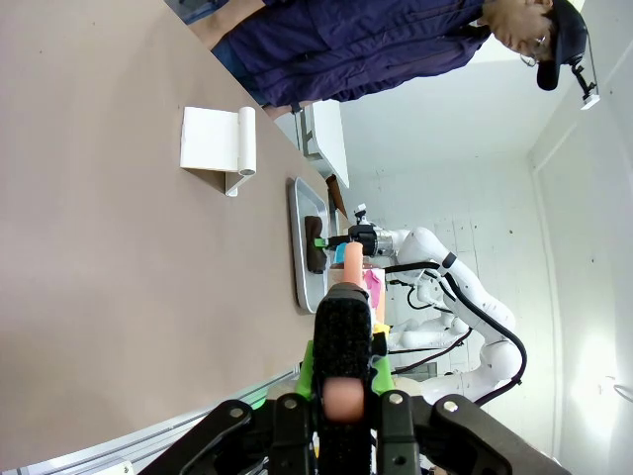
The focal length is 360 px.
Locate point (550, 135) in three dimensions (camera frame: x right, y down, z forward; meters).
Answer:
(2.141, -0.987, 2.701)

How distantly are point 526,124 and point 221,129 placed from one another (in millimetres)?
3169

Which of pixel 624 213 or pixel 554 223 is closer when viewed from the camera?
pixel 624 213

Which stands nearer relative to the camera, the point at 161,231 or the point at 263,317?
the point at 161,231

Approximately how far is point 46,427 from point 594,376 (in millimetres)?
3246

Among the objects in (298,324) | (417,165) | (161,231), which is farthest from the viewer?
(417,165)

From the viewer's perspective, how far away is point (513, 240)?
127.18 inches

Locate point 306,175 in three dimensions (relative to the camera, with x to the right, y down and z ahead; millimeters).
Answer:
(-32, -198, 1048)

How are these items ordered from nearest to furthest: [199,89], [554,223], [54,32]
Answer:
[54,32] < [199,89] < [554,223]

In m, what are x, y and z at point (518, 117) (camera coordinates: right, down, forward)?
(1.777, -1.104, 2.680)

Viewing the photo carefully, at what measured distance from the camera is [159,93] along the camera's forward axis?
17.37 inches

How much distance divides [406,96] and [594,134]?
4.979 feet

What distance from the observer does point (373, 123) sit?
9.836 feet

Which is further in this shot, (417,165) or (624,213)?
(417,165)

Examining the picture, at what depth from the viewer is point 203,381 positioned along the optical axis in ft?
1.485

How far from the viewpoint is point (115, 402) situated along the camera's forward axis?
0.302 meters

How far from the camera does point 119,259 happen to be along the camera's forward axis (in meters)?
0.349

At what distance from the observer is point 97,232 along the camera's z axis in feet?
1.062

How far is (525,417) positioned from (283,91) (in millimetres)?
3685

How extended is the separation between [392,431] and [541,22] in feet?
2.959

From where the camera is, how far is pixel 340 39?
73.7 centimetres

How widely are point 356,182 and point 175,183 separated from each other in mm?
3478

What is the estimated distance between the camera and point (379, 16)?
704 mm
